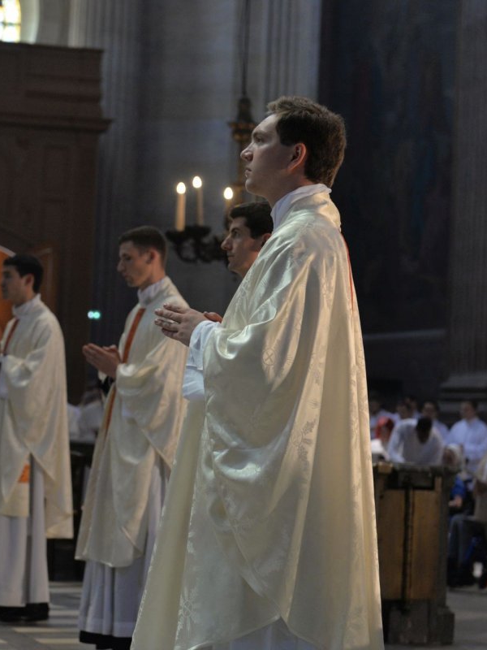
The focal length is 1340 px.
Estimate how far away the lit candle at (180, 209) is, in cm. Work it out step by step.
Opposite edges: (181, 181), (180, 231)
Actual size ~ 39.7 cm
Apparent size = sqrt((181 - 180)**2 + (231 - 181)**2) = 50 px
Distance from the camera = focal length * actual size / apparent size = 1340 * 39.7 / 50 = 1064.0 cm
